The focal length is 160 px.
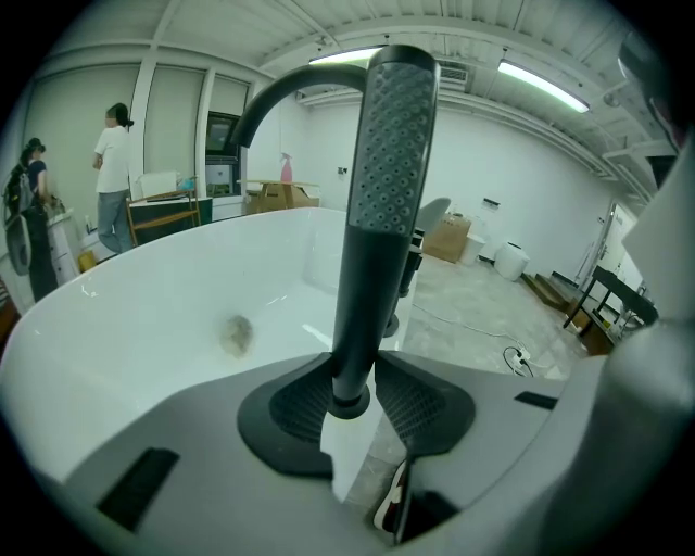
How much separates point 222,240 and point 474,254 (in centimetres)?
279.8

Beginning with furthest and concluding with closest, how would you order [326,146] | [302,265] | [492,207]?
1. [326,146]
2. [492,207]
3. [302,265]

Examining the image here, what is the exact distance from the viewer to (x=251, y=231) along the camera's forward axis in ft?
2.165

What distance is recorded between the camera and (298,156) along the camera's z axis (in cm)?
297.8

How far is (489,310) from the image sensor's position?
47.94 inches

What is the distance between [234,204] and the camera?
93.75 inches

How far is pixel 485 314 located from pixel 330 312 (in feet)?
4.327

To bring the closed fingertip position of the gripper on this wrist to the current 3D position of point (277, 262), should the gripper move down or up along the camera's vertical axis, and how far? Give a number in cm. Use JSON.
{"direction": "up", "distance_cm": 12.7}

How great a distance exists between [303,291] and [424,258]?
1.716 m

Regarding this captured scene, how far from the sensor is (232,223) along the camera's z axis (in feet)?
1.892

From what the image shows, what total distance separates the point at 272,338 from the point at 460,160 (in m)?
3.387

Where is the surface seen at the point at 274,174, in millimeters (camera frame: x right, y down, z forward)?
(-1442, -1970, 2716)

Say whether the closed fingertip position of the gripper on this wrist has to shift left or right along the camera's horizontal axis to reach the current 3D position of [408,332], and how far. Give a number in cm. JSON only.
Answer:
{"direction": "right", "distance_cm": 35.2}

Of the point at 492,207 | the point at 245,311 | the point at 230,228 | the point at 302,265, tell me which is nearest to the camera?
the point at 230,228

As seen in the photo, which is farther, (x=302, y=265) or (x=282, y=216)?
(x=302, y=265)

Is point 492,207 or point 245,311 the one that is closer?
point 245,311

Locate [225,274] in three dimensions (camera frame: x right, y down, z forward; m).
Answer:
(-0.498, -0.008, 0.572)

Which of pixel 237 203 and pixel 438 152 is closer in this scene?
pixel 438 152

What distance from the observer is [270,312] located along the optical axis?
2.504ft

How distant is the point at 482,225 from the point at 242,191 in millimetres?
4069

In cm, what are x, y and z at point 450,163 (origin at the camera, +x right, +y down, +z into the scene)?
(167.8, -187.7, 216.1)

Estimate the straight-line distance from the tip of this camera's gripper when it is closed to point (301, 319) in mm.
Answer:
719

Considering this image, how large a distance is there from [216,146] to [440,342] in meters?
3.692

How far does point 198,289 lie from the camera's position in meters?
0.472

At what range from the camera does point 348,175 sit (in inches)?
117.83

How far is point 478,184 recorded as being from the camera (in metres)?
2.091

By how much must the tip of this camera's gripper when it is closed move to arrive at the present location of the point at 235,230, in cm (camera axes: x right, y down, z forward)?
(-48.1, -24.3, 48.1)
